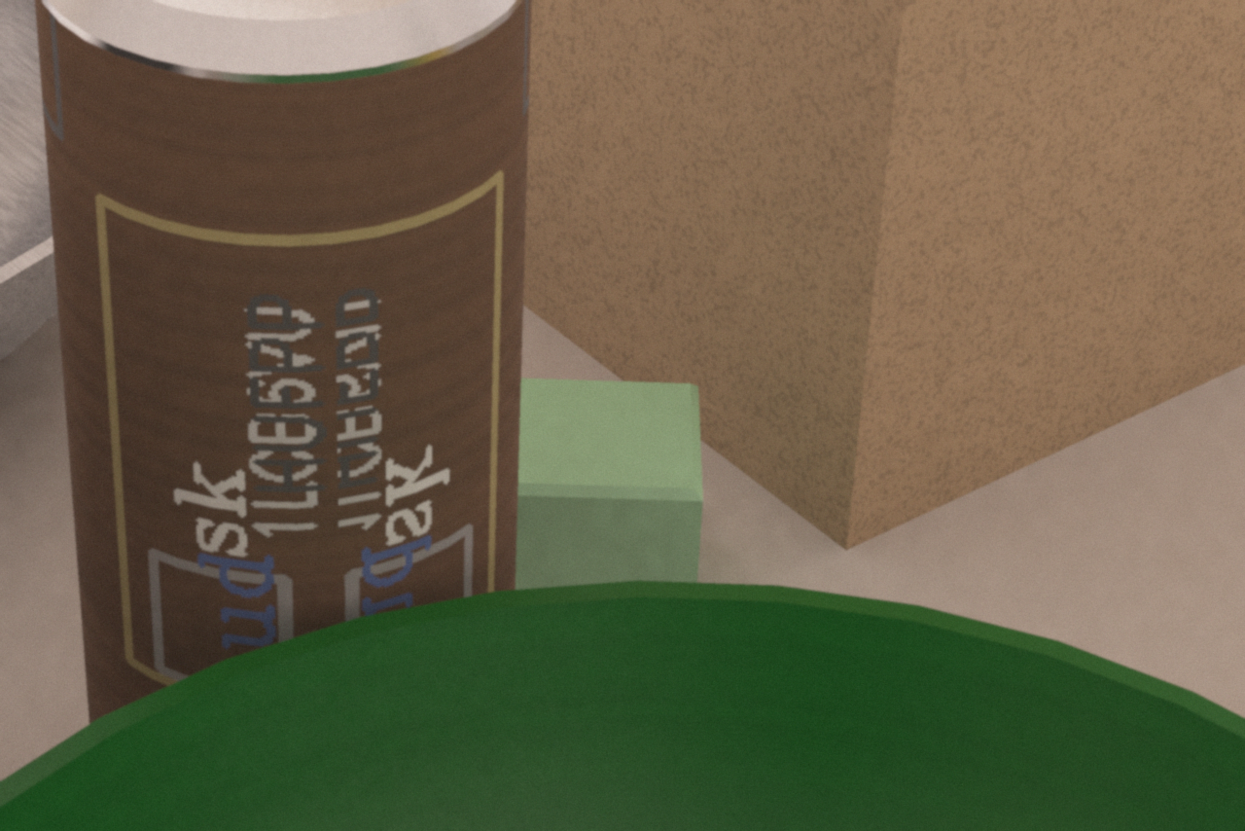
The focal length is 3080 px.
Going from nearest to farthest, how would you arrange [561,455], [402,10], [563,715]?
[402,10]
[563,715]
[561,455]

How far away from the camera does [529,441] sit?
0.433 metres

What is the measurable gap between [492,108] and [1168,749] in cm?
10.2

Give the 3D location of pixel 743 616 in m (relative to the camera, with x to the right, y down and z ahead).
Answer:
(0.014, 0.023, 0.349)

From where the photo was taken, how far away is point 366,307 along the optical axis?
32.5cm

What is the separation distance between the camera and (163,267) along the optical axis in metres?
0.322

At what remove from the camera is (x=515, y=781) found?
35.1 cm

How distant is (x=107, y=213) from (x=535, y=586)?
0.126 m

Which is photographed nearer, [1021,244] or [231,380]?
[231,380]

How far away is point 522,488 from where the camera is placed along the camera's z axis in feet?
1.392

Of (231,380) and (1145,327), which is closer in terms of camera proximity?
(231,380)

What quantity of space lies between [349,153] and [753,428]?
0.166 meters

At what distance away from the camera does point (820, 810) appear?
1.160ft

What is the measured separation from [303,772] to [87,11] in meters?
0.087

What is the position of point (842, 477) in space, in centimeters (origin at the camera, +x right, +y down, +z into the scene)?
(3.3, 0.9, 45.6)

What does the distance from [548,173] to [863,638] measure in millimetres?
163

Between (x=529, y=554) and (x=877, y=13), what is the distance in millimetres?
89

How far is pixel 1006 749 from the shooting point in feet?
1.139

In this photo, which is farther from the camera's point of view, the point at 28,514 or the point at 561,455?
the point at 28,514

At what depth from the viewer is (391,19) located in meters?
0.311

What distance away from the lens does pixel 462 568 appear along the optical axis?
355 millimetres

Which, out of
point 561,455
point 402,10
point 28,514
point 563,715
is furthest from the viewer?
point 28,514

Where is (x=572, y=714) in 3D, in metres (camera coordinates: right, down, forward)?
(-0.006, 0.034, 0.351)
